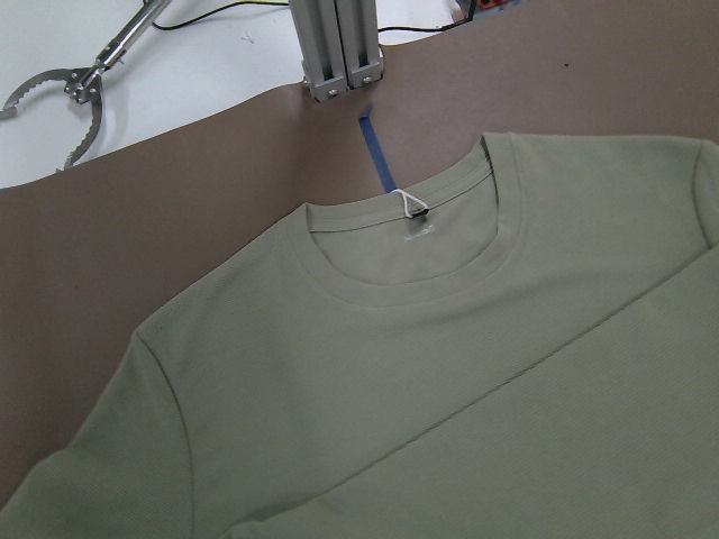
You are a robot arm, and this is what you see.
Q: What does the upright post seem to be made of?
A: Grey metal, likely aluminium
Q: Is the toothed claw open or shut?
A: Open
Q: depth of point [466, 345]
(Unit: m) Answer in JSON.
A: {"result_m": 0.392}
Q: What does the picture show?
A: A grey-green crew-neck shirt lies on a brown surface, with a metal post, a toothed metal claw and some cables behind it.
